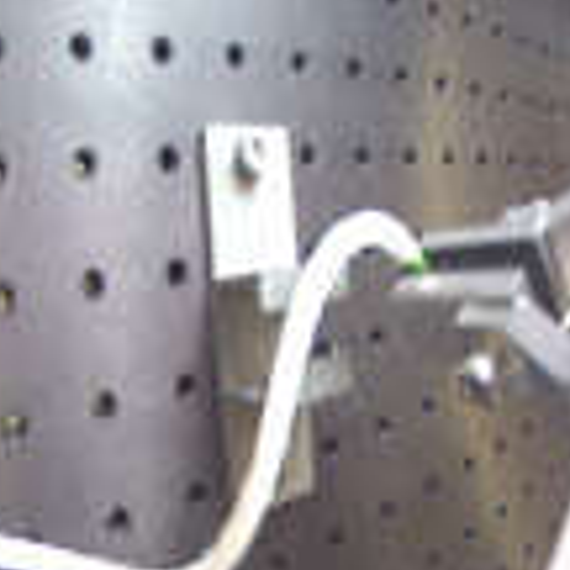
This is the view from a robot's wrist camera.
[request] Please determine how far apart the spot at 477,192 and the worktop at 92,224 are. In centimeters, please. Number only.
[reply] 16.3
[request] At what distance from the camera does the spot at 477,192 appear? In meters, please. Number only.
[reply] 0.230
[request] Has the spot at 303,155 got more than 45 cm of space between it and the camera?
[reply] No
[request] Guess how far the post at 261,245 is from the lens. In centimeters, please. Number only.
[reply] 16.4
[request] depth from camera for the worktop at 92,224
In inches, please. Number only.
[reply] 5.5
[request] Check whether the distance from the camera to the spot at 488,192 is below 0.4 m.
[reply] Yes
